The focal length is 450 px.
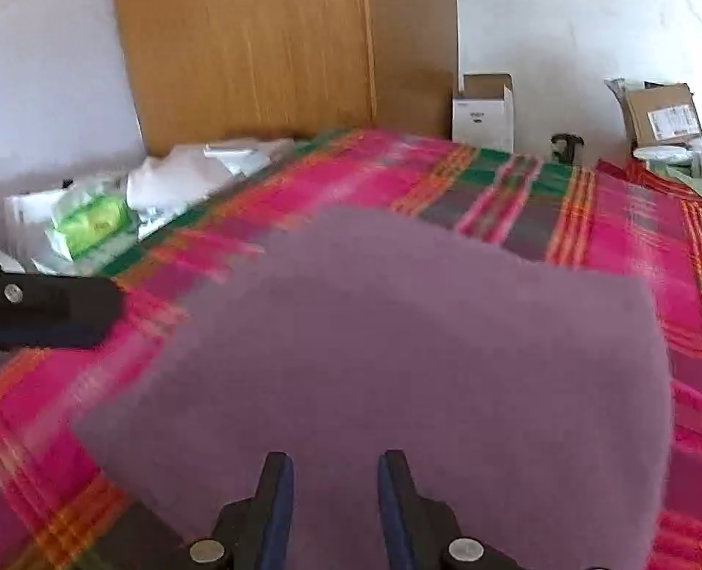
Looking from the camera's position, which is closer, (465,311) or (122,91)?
(465,311)

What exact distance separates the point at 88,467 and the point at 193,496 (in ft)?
0.258

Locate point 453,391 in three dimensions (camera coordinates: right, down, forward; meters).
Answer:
(0.039, 0.040, 0.165)

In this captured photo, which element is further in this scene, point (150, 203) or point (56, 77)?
point (56, 77)

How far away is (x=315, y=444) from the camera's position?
15.5 cm

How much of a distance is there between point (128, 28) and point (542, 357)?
4.503ft

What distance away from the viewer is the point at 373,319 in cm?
19.7

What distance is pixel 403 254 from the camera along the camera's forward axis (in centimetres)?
23.8

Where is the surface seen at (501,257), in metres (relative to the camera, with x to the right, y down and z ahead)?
(0.084, -0.017, 0.243)

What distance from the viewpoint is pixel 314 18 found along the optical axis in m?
0.806

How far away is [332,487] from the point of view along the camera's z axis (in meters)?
0.141

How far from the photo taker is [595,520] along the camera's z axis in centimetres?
11.7

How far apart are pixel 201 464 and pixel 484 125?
4.009ft

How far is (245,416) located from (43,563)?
4.81 inches

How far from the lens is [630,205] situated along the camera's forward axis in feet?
1.258

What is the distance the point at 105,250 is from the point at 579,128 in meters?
1.232

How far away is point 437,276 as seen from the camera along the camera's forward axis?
0.223 m

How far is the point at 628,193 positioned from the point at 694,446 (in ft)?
1.058

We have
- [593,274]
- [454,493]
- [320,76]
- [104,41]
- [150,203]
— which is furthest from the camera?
[104,41]

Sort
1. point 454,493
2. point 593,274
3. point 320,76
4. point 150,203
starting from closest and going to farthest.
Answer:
point 454,493 < point 593,274 < point 150,203 < point 320,76

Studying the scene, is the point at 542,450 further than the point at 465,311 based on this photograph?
No

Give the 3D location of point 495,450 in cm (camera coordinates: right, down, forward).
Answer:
(5.1, 5.6, 14.3)

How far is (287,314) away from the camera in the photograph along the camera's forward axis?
0.674 feet
